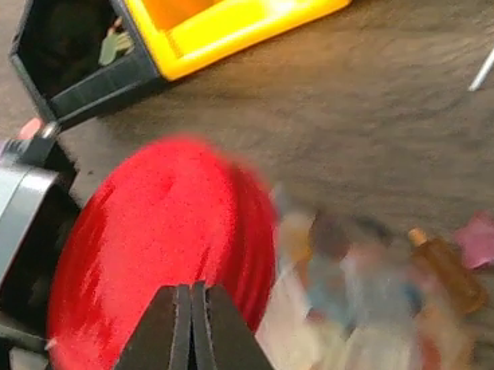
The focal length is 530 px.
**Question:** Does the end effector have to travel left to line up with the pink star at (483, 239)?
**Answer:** No.

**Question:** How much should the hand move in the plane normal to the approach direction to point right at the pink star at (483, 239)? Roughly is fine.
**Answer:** The gripper should go 11 centimeters to the right and 5 centimeters down.

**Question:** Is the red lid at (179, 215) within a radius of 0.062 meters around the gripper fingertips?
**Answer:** Yes.

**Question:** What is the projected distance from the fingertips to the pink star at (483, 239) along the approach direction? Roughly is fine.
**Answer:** 9 centimeters ahead.

